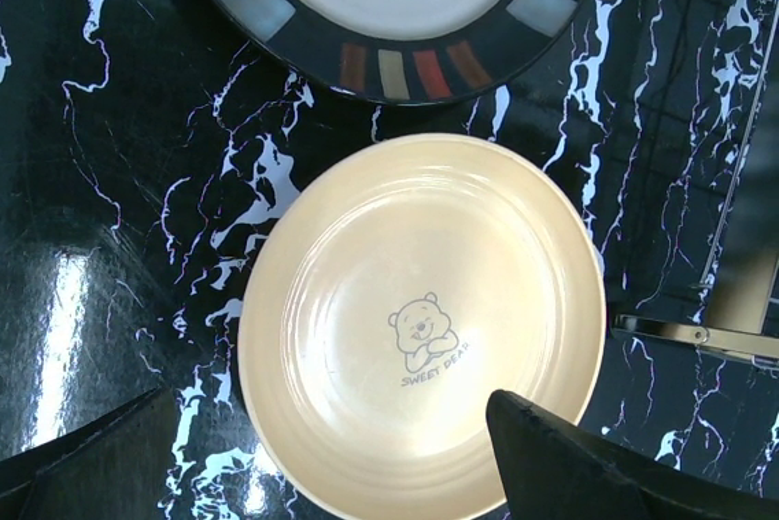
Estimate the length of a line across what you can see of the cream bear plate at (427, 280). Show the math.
True size: about 19.4 cm
Opposite edges: (285, 475), (551, 184)
Apparent size = sqrt((551 - 285)^2 + (475 - 184)^2) = 394 px
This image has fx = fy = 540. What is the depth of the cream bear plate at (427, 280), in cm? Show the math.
Distance = focal length * true size / apparent size = 540 * 19.4 / 394 = 26.6 cm
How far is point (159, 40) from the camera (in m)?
0.232
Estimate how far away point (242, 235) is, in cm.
25.6
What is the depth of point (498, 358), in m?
0.302
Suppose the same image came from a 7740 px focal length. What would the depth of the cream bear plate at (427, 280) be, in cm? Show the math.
Distance = focal length * true size / apparent size = 7740 * 19.4 / 394 = 381.1 cm
